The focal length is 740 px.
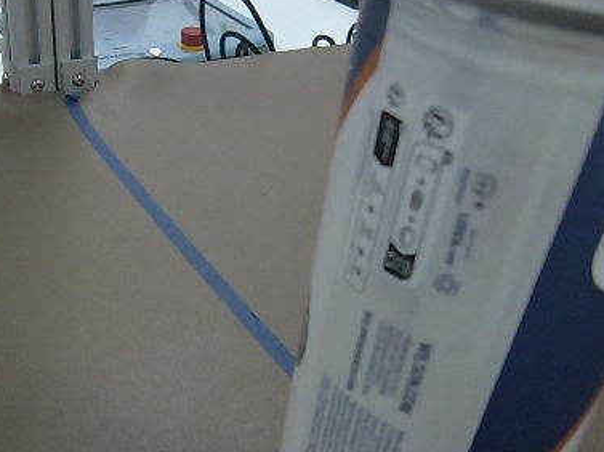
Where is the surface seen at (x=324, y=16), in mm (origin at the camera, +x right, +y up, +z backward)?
(32, 311, -1135)

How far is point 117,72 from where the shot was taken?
0.60m

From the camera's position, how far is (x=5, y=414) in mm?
301

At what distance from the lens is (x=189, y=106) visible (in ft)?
1.90

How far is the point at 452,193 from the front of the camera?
0.14m

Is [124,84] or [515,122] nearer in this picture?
[515,122]

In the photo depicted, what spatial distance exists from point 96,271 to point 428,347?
10.86 inches

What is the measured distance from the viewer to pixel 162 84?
60.7cm

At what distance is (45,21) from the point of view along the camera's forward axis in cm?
53.0

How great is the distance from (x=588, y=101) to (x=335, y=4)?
1.11m

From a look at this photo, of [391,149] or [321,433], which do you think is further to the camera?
[321,433]

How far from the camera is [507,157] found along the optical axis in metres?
0.13

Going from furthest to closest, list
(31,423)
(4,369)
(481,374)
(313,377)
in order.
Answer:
1. (4,369)
2. (31,423)
3. (313,377)
4. (481,374)

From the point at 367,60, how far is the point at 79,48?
46.1 centimetres

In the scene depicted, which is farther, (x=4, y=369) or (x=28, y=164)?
(x=28, y=164)

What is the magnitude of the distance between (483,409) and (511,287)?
0.102 feet

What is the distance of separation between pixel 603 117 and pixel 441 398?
6.5 centimetres

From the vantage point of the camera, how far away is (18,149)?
19.24 inches

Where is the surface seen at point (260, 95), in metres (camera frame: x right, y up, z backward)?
(-0.034, 0.106, -0.613)

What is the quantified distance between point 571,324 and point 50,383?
0.797 ft

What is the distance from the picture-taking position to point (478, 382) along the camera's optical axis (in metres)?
0.15

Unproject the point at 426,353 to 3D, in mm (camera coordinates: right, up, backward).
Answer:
(25, -26, -152)

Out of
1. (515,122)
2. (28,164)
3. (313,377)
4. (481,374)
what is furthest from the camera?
(28,164)
